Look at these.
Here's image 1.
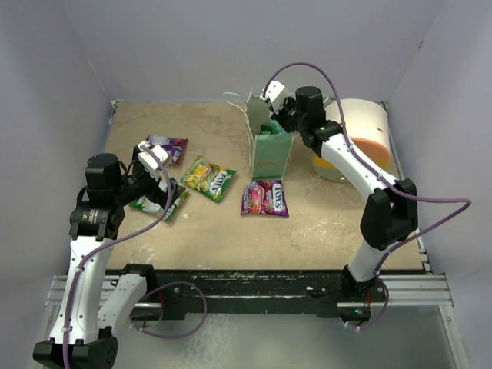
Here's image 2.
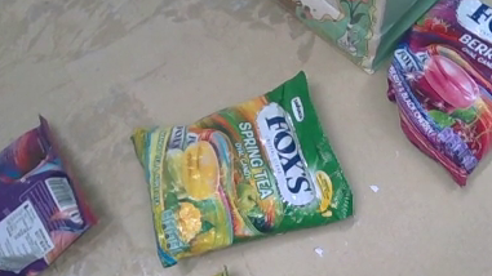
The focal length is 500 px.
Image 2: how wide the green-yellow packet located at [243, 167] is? 15.3 cm
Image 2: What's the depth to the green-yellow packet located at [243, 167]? 41.0 cm
